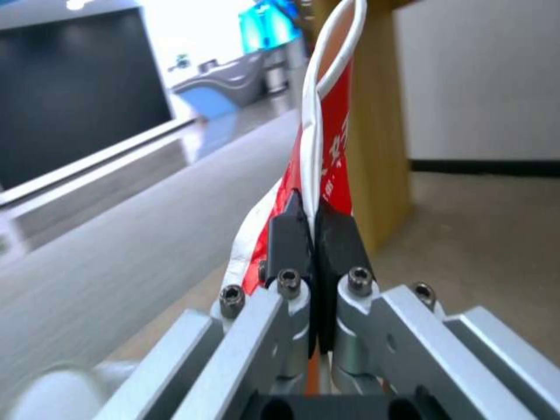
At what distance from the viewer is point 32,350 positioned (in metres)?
1.228

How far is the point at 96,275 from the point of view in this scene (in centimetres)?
167.0

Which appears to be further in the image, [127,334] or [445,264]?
[127,334]

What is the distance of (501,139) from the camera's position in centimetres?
108.3

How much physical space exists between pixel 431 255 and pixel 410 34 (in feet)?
2.391

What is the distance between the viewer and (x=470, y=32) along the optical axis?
104.8 centimetres

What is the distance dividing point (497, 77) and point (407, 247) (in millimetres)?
587

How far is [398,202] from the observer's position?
3.300 ft

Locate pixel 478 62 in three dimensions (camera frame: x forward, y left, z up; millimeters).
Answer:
(1060, -734, 413)

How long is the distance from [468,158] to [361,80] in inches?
26.68

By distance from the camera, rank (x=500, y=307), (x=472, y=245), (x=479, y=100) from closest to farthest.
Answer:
(x=500, y=307), (x=472, y=245), (x=479, y=100)

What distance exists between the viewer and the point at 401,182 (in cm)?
100.4

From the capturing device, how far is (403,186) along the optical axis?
3.344ft

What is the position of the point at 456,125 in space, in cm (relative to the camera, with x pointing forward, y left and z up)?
(118.3, -72.8, 26.1)

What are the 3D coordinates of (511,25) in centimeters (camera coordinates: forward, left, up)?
(96.3, -78.0, 46.7)

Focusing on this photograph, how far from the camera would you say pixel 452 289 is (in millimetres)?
771

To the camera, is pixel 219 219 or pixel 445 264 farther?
pixel 219 219

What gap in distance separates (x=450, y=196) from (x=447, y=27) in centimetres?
49.1

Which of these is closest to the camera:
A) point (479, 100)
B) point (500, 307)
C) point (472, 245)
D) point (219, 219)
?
point (500, 307)

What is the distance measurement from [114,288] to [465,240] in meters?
1.572

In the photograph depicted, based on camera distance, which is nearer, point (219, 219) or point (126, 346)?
point (126, 346)

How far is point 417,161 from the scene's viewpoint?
1.347m

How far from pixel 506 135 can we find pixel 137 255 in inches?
74.57
